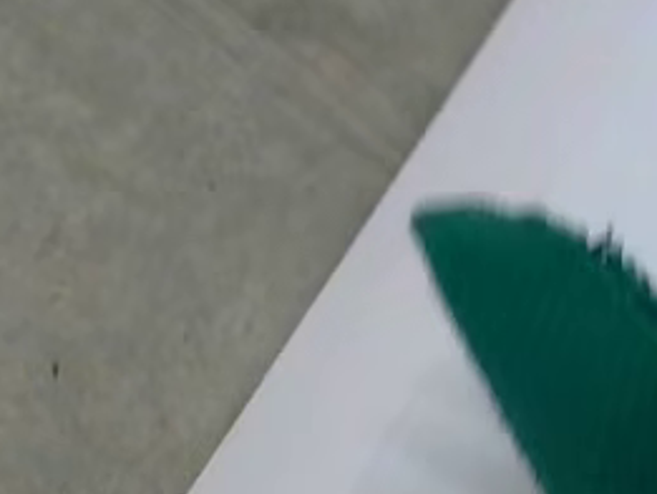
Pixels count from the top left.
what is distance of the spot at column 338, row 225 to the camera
approx. 0.580 m

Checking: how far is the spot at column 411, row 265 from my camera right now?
approx. 0.489 m

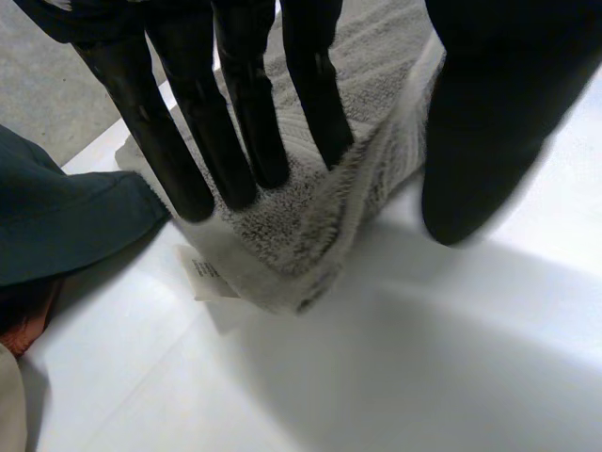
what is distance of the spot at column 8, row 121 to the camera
approx. 0.521 m

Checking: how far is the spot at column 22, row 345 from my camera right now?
approx. 0.202 m

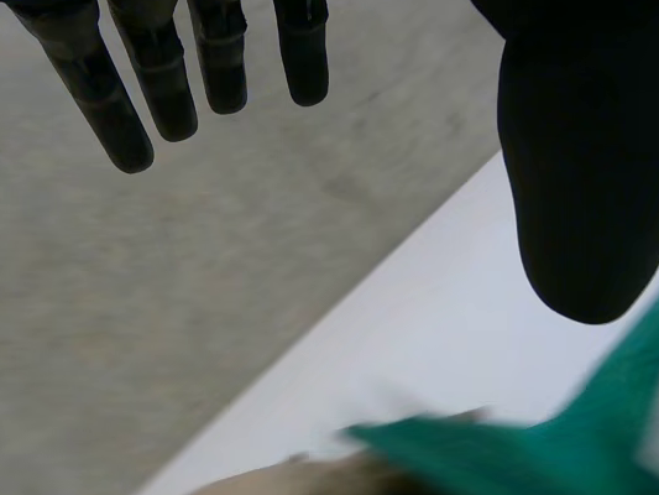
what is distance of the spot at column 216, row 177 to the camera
approx. 0.558 m

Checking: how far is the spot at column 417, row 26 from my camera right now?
approx. 0.640 m

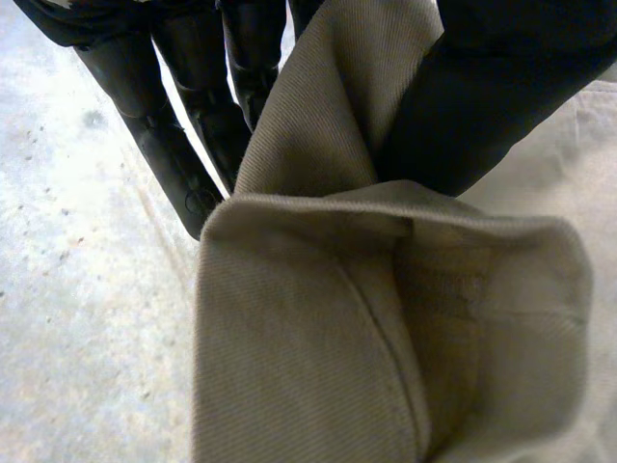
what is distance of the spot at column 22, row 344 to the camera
approx. 0.597 m

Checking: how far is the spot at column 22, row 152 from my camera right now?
approx. 0.717 m

